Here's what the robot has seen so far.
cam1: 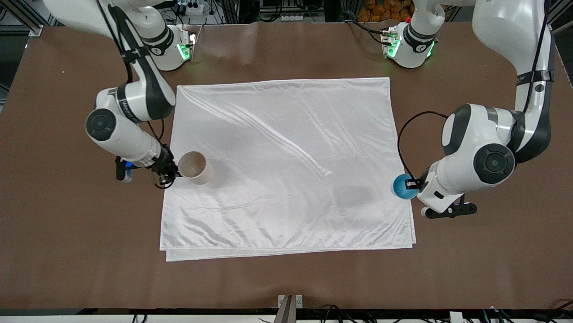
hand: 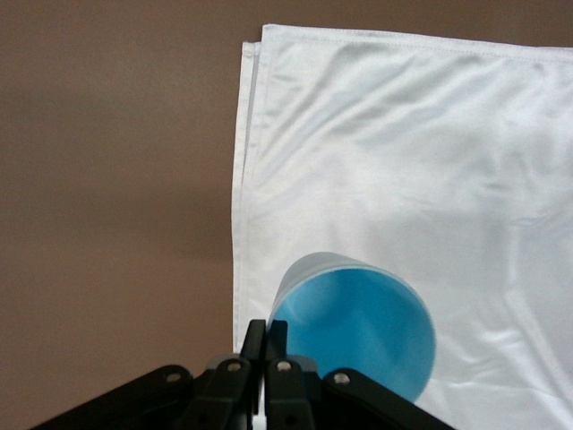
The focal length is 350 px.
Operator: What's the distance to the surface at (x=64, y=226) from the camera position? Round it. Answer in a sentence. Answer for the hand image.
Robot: It's 15 inches away.
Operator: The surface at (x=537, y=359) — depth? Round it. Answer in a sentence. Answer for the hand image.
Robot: I'd say 15 inches.
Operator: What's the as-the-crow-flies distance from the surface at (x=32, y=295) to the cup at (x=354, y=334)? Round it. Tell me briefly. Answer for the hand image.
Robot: Around 15 inches, point to point.
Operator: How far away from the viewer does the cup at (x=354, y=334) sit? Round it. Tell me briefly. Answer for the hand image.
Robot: 9 inches.
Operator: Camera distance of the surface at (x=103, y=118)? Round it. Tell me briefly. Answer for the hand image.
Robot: Around 13 inches.
